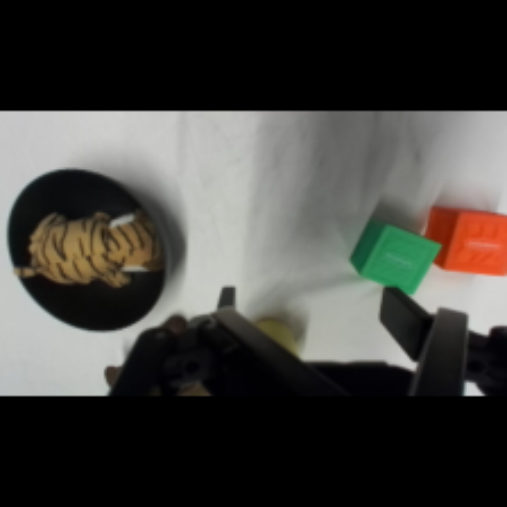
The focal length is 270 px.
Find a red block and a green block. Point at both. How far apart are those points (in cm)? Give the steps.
Red block: at (469, 241), depth: about 25.6 cm
Green block: at (392, 256), depth: about 26.4 cm
Offset in the image plane: about 7.0 cm
Depth offset = 26.4 - 25.6 = 0.8 cm
Total distance = sqrt(offset in the image plane^2 + depth offset^2) = sqrt(7.0^2 + 0.8^2) = 7.0 cm
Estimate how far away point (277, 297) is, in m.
0.34
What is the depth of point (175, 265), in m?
0.34
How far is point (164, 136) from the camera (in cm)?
31.0
